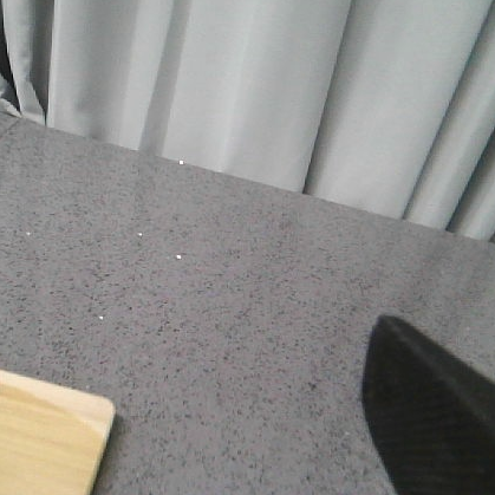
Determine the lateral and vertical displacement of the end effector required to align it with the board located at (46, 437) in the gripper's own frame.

7.6 cm left; 15.8 cm down

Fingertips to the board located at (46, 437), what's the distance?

23.1 cm

